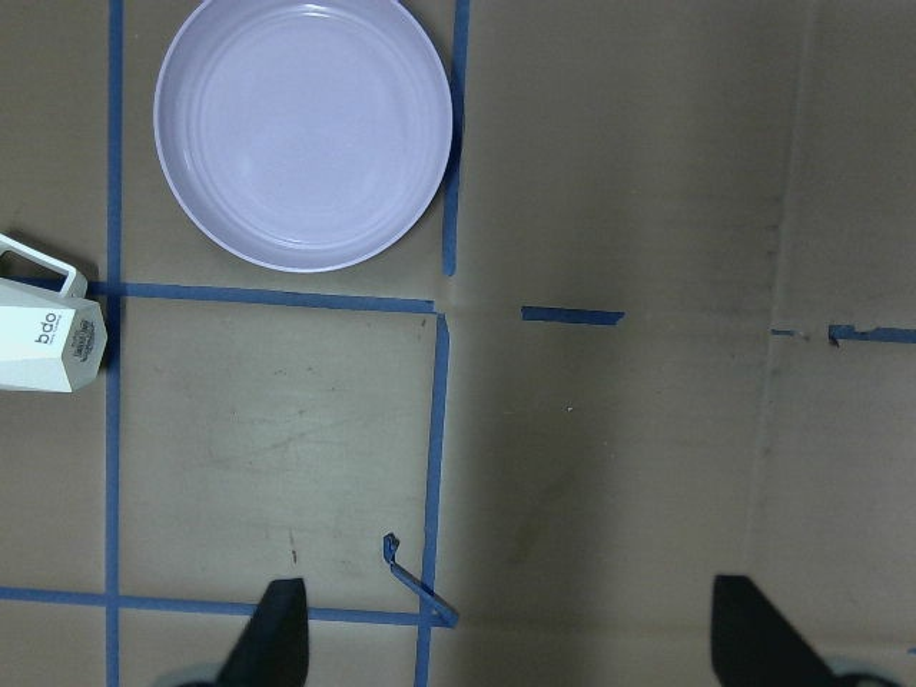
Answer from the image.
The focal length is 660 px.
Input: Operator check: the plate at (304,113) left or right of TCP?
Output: left
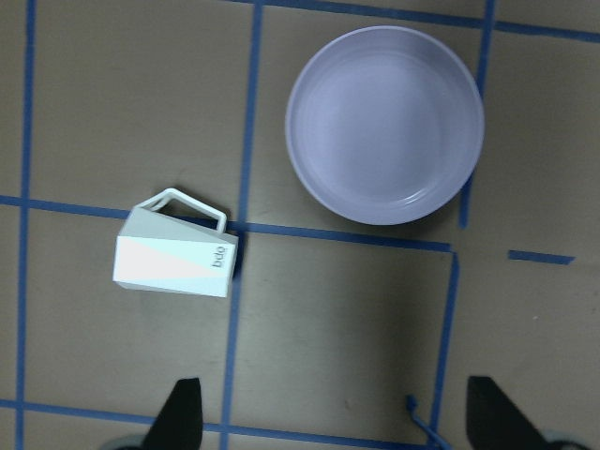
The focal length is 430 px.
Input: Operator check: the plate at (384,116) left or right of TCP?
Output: right
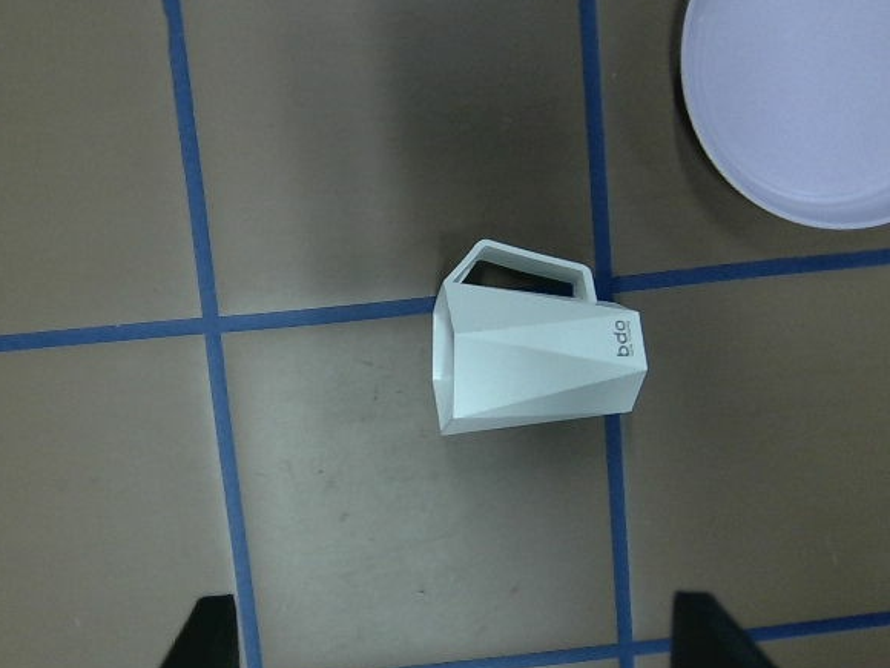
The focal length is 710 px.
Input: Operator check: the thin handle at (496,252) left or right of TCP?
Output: right
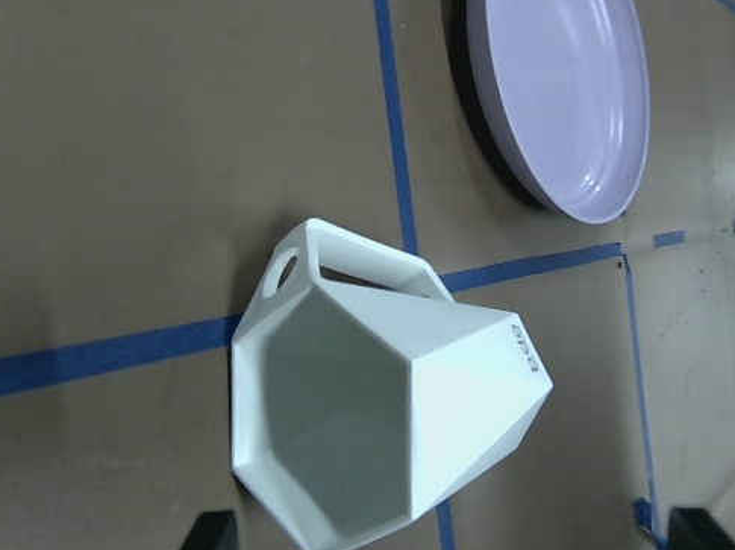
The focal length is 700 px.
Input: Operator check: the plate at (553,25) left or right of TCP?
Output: right
